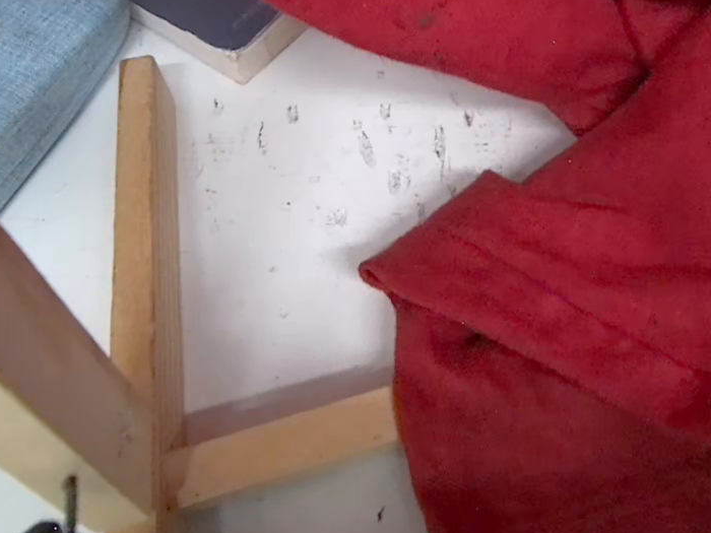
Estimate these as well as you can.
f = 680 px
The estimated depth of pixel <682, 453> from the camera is 16 cm.
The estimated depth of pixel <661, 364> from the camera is 15 cm.
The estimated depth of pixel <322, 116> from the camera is 25 cm.
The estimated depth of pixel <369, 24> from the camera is 16 cm.
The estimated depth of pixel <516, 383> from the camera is 16 cm.
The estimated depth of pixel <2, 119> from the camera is 23 cm.
